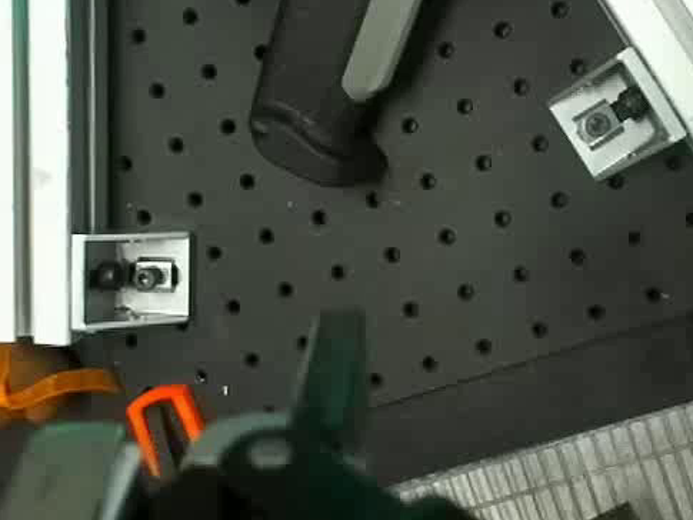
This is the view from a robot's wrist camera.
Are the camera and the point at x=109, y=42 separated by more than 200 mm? yep
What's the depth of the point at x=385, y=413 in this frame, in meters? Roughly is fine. Its depth is about 0.48 m.
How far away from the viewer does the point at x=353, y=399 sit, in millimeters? Estimated at 137 mm.
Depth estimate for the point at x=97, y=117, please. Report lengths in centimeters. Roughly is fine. It's roughly 48 cm from the lens.
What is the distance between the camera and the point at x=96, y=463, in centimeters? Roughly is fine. It's roughly 12 cm from the lens.
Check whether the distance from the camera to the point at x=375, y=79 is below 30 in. yep
